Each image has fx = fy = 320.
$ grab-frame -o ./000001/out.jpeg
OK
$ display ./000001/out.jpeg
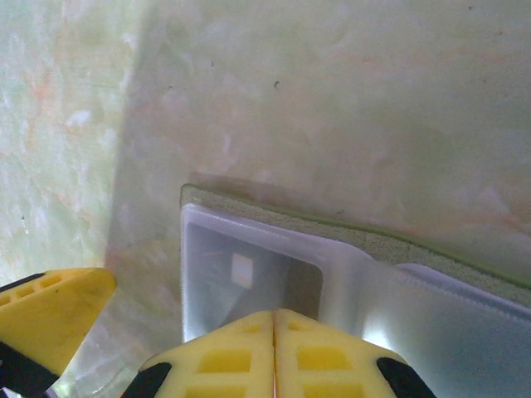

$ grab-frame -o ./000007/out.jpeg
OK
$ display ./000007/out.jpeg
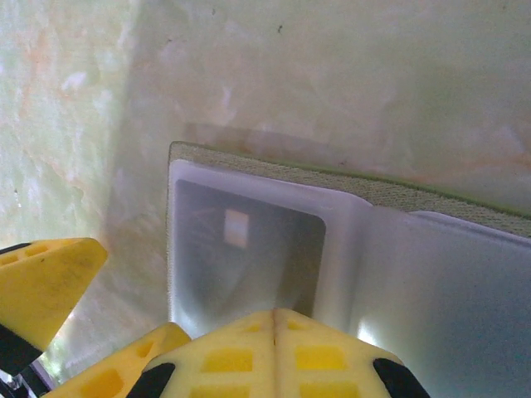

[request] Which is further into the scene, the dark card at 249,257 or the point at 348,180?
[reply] The dark card at 249,257.
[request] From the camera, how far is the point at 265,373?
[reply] Roughly 6.0 centimetres.
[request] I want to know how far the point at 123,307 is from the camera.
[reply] Roughly 18.7 centimetres.
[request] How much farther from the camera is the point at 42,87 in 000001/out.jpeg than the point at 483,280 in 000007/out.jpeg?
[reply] 12.7 centimetres.
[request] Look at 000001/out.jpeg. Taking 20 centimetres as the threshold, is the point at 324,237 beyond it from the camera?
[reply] No.
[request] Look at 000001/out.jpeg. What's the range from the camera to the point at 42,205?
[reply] Roughly 23.5 centimetres.
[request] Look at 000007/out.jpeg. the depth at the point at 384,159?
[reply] Roughly 8.4 centimetres.
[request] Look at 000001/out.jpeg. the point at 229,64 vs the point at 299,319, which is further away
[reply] The point at 229,64.
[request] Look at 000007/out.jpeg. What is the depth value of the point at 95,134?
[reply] Roughly 16.9 centimetres.
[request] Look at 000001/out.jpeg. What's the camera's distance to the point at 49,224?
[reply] Roughly 23.4 centimetres.
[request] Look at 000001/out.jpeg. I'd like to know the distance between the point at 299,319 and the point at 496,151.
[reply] Roughly 6.0 centimetres.
